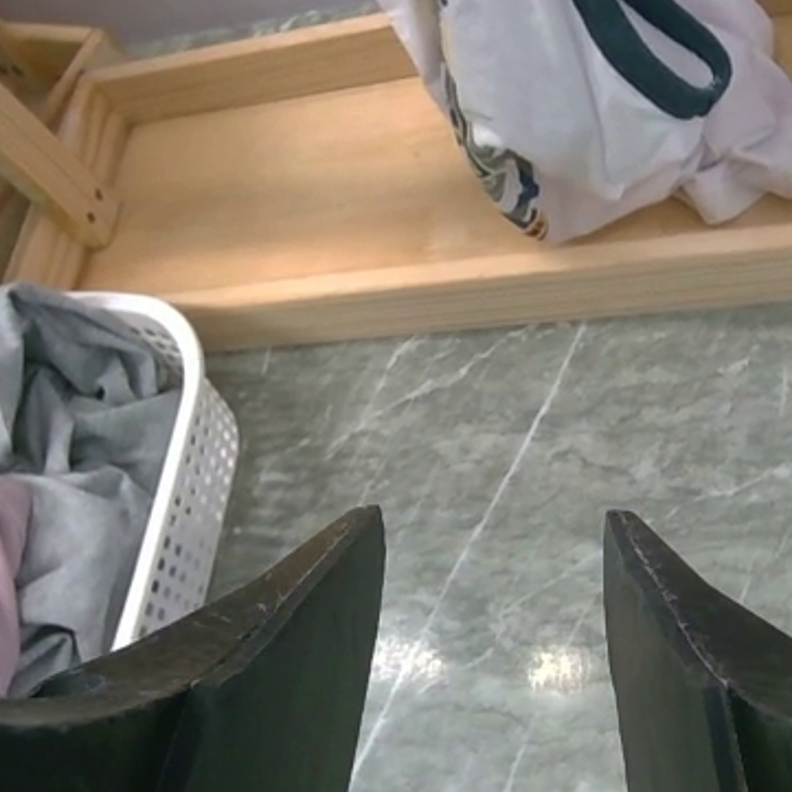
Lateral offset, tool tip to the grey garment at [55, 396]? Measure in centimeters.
For the grey garment at [55, 396]: 26.1 cm to the left.
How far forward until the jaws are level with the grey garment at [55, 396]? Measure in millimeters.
Approx. 242 mm.
